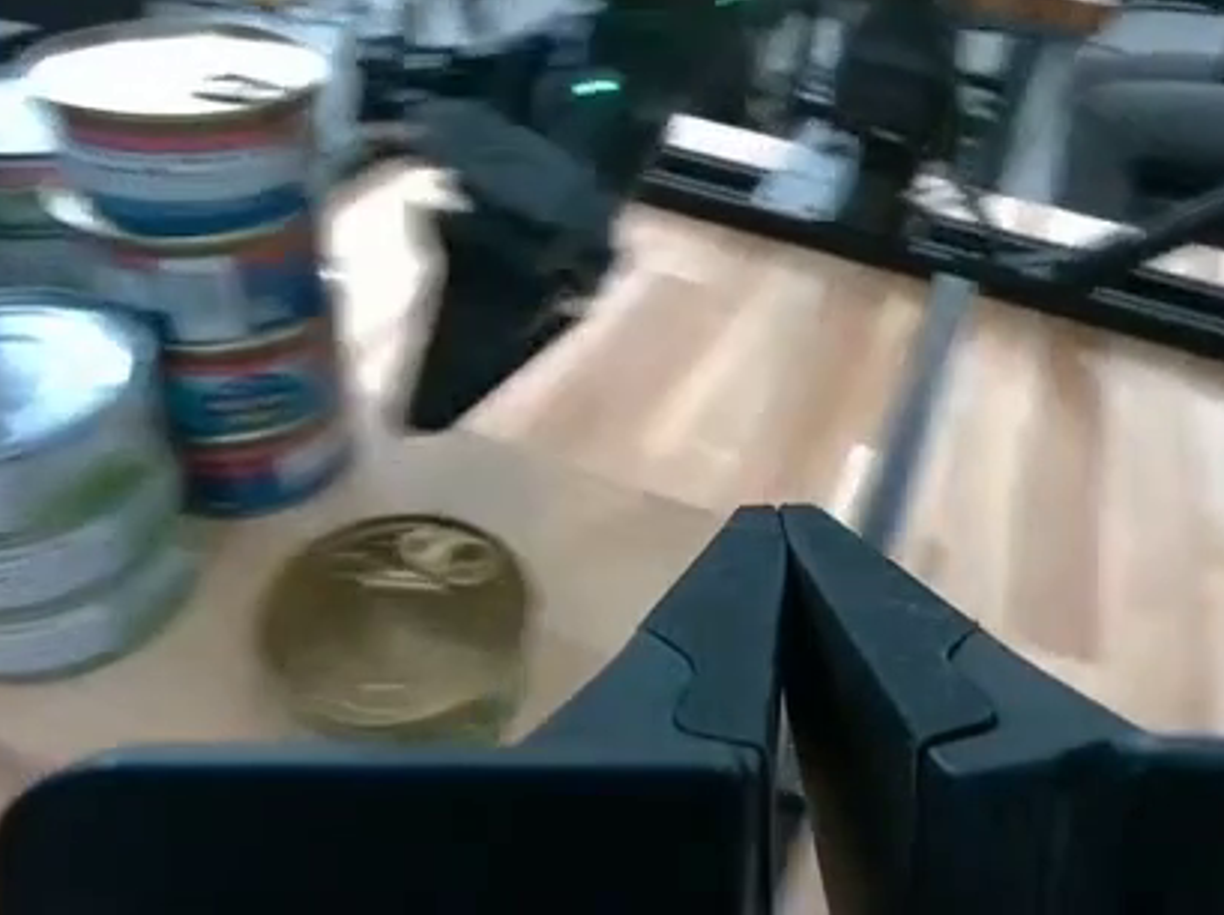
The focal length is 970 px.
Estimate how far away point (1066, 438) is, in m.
0.551
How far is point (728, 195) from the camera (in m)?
0.726
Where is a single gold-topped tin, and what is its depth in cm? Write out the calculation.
Location: (393, 626)
Opposite edges: (256, 620), (531, 631)
Size in the image = √((531 - 256)² + (631 - 620)²) = 275 px
True size ≈ 9.1 cm
Distance = focal length × true size / size in the image = 970 × 9.1 / 275 = 32.1 cm
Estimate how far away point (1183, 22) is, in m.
1.680
